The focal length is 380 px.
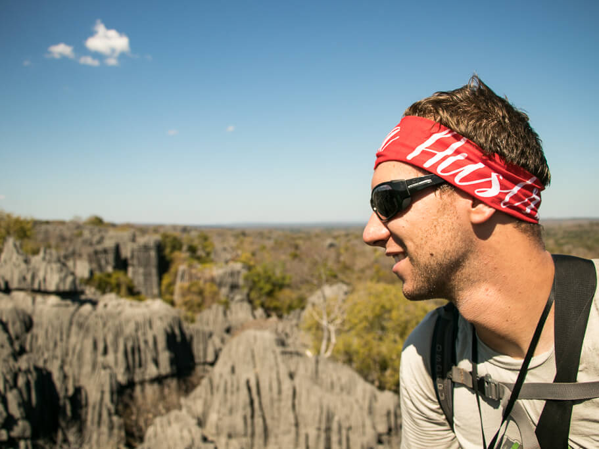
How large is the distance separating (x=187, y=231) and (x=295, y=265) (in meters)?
52.9

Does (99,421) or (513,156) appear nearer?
(513,156)

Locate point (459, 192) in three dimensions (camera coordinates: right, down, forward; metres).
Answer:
(0.47, -0.09, 1.09)

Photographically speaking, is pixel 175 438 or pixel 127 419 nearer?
pixel 175 438

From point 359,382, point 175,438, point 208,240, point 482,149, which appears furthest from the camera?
point 208,240

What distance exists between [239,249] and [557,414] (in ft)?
148

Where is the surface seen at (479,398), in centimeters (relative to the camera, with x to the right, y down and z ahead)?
(61, 59, 125)

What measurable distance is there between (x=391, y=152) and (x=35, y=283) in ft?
76.3

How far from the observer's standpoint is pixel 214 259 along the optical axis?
40944 millimetres

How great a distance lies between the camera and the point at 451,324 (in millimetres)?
1393

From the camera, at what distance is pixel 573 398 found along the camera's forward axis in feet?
3.21

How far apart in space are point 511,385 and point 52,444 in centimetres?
1512

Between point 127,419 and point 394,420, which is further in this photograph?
point 127,419

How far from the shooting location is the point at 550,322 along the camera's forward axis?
1.10m

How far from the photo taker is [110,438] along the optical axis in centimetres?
1278

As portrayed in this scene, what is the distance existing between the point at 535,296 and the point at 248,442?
10.7m

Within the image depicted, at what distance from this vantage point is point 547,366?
1081 millimetres

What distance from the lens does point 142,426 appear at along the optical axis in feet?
46.1

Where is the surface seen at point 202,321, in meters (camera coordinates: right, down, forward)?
(-5.54, 5.57, 21.83)

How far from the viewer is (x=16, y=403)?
1099 cm

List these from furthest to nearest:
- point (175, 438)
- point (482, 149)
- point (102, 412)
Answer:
1. point (102, 412)
2. point (175, 438)
3. point (482, 149)

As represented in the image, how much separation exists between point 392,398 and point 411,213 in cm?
1096

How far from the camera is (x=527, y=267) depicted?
1100 mm
